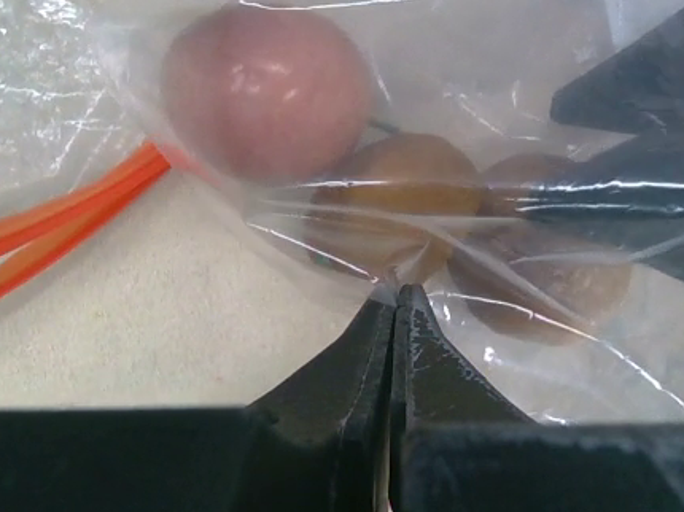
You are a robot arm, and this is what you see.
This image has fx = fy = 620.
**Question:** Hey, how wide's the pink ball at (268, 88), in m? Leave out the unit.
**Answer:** 0.070

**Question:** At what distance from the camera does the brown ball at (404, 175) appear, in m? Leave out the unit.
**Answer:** 0.218

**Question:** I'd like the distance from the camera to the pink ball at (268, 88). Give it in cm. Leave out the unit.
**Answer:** 20.3

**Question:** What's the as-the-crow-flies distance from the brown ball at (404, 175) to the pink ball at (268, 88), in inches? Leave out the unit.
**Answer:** 2.2

